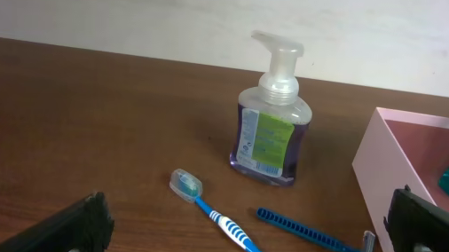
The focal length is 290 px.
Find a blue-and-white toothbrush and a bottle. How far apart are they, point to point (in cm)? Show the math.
Blue-and-white toothbrush: at (185, 183), depth: about 30.1 cm
Bottle: at (273, 112), depth: about 29.2 cm
Gap across the image: about 11.8 cm
Depth gap = 30.1 - 29.2 = 0.9 cm
Distance = sqrt(gap across the image^2 + depth gap^2) = sqrt(11.8^2 + 0.9^2) = 11.8 cm
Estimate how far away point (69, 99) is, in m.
0.439
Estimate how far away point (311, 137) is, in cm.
43.7
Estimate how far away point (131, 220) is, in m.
0.275
